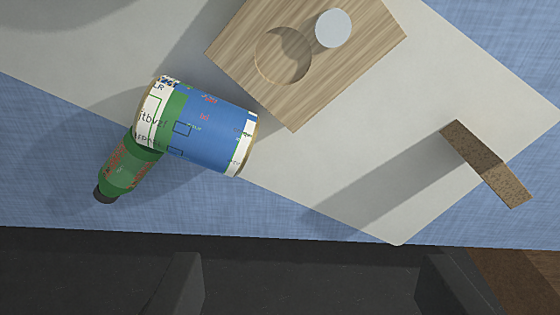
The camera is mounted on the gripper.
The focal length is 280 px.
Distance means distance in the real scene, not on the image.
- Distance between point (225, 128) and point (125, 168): 13.8 centimeters
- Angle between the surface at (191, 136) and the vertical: 73°
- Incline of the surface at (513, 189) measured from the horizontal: 0°
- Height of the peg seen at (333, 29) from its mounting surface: 0.8 centimeters
